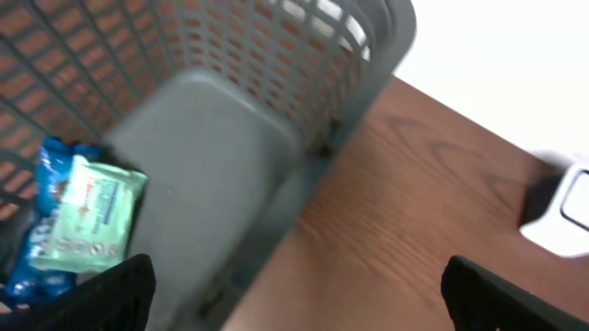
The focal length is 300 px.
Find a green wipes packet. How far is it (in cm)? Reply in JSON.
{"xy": [86, 245], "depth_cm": 32.0}
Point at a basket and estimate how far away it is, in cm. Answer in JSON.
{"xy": [217, 86], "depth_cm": 47.0}
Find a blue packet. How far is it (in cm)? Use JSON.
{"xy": [35, 285], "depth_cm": 30.9}
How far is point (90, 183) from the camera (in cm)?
33.8
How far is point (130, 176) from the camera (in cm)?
36.9
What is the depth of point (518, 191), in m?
0.52
